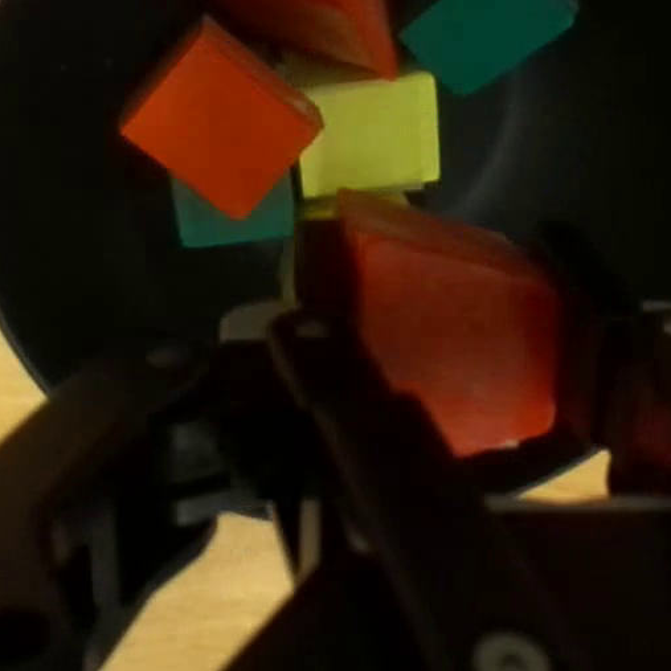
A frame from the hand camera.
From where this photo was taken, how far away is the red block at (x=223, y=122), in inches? 7.8 in
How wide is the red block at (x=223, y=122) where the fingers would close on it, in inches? 1.3 in
